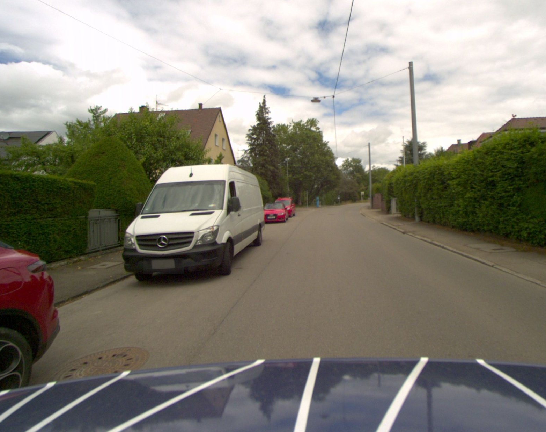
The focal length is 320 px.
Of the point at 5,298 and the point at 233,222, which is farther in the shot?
the point at 233,222

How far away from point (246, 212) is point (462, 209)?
25.9 ft

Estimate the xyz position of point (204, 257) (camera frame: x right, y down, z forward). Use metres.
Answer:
(-1.22, 0.77, 6.29)

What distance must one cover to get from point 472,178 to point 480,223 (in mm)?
1529

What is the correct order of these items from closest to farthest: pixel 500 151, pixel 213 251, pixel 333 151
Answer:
1. pixel 213 251
2. pixel 500 151
3. pixel 333 151

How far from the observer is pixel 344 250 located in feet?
33.5

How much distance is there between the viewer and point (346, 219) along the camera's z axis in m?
25.2

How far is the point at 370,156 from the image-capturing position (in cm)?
4227

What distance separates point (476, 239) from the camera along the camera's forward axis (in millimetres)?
10587

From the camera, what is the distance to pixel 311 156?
50750 millimetres

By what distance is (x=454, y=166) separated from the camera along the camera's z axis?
453 inches

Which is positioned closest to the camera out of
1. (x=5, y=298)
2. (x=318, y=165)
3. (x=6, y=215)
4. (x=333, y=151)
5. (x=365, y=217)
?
(x=5, y=298)

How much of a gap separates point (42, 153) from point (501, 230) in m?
19.8

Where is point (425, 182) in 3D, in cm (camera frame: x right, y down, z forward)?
(743, -160, 1445)

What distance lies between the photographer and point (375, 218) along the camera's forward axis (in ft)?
81.1

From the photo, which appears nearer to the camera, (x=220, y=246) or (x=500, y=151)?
(x=220, y=246)

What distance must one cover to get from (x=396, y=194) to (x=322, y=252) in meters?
13.2

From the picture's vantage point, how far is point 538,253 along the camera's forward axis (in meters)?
7.52

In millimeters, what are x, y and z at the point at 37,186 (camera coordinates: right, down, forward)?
(-5025, -669, 7725)

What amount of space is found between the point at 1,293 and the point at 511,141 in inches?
410

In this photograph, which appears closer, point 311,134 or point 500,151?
point 500,151

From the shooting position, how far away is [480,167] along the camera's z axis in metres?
9.37

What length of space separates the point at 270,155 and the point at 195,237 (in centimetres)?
3256
